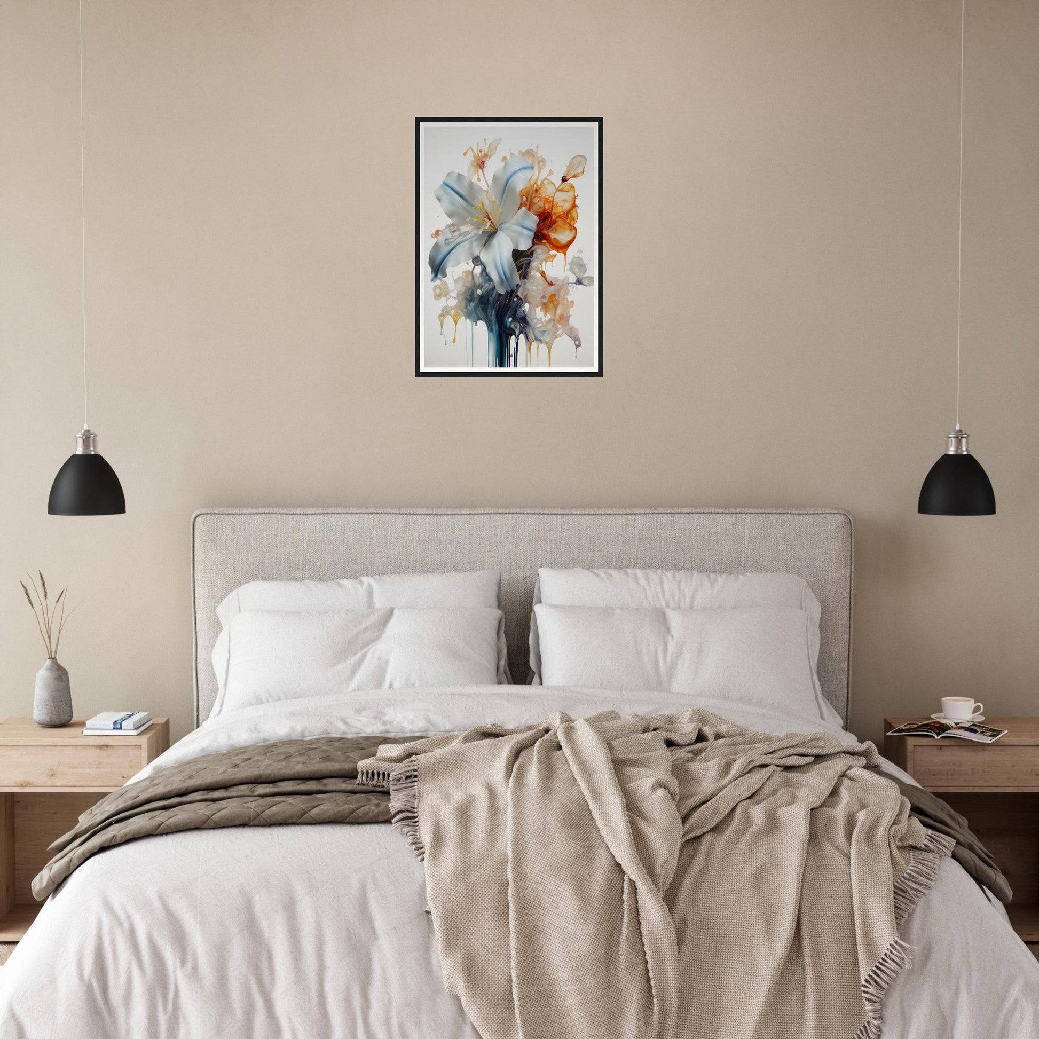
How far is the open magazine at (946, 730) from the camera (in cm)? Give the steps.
Endpoints: (897, 726), (1003, 736)
Physical size: about 34.3 cm
Size in the image = sqrt((1003 - 897)^2 + (736 - 726)^2) = 106 px
Focal length: about 990 px
Depth = focal length * physical size / size in the image = 990 * 34.3 / 106 = 320.3 cm
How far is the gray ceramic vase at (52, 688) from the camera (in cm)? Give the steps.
Endpoints: (53, 657), (52, 727)
Physical size: about 22.6 cm
Size in the image = sqrt((53 - 52)^2 + (727 - 657)^2) = 70 px
Depth = focal length * physical size / size in the image = 990 * 22.6 / 70 = 319.6 cm
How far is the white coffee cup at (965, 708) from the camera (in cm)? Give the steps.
Endpoints: (942, 708), (983, 708)
Physical size: about 13.4 cm
Size in the image = 983 - 942 = 41 px
Depth = focal length * physical size / size in the image = 990 * 13.4 / 41 = 323.6 cm
